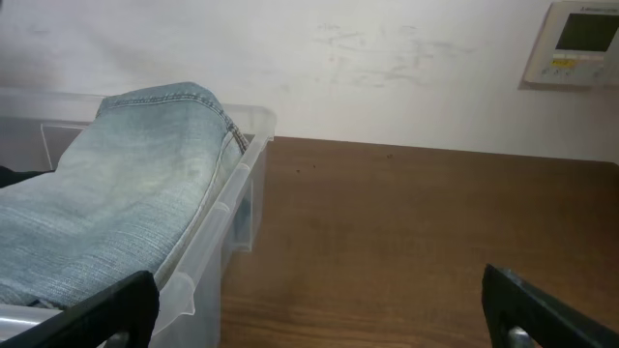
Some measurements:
**if the hand moves 27 inches straight ahead, does it still fall short of the container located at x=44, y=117
(Y/N)**
N

**Need the left-right offset of the container wrt the fingertips.**
left by 12.5 inches

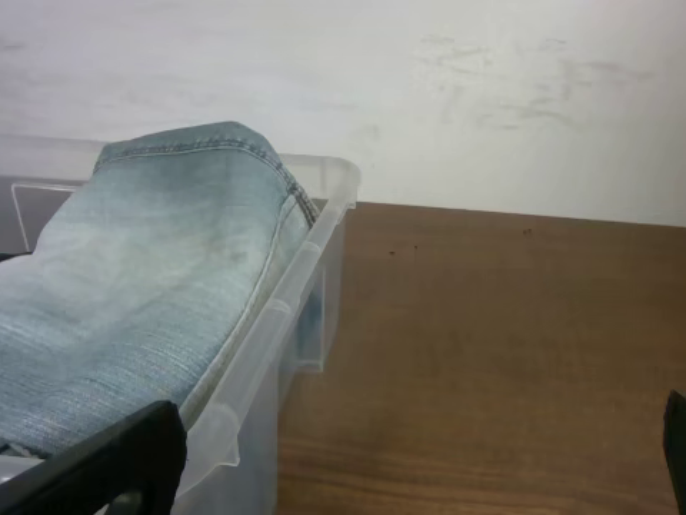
**if the hand moves 20 inches straight ahead, does it still fall short of the container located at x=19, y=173
(Y/N)**
N

**Need the left-right offset of the container wrt the fingertips.**
left by 12.4 inches

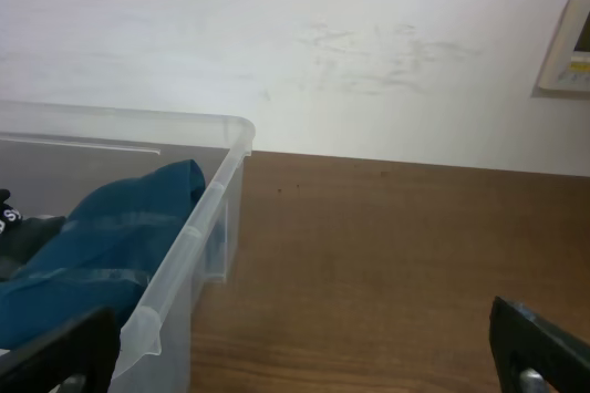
**if the hand moves 30 inches straight ahead, does it still fall short of the container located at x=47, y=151
(Y/N)**
N

**Need the left-right offset of the blue garment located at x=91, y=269 wrt the fingertips.**
left by 5.5 inches

